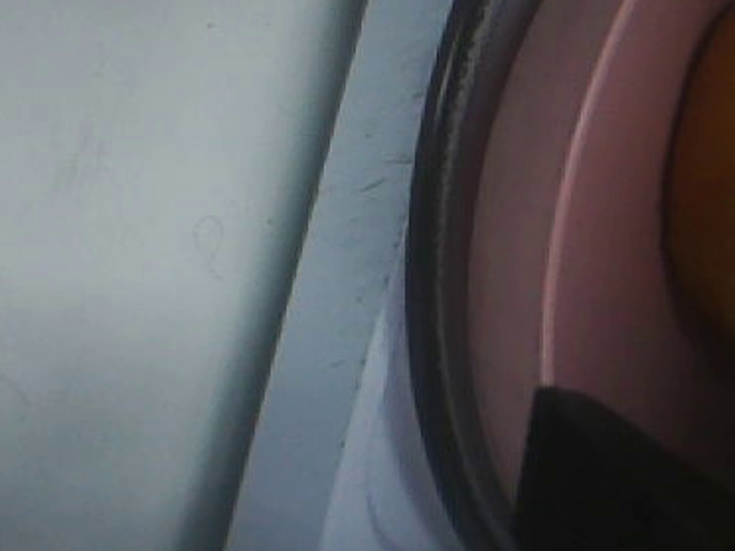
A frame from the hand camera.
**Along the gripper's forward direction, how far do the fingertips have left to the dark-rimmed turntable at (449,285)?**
The dark-rimmed turntable at (449,285): 8.5 cm.

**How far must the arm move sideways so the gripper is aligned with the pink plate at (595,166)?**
About 9.0 cm to the right.

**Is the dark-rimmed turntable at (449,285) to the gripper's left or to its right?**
Confirmed: right.

